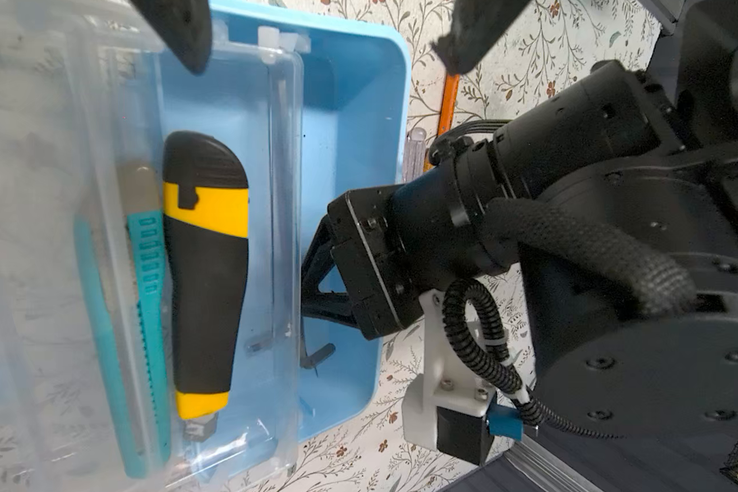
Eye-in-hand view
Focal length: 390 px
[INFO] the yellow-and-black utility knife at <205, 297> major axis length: 16.4 cm.
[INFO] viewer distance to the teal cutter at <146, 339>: 18.6 cm.
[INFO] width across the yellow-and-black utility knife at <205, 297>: 3.5 cm.
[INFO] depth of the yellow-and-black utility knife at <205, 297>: 19.1 cm.
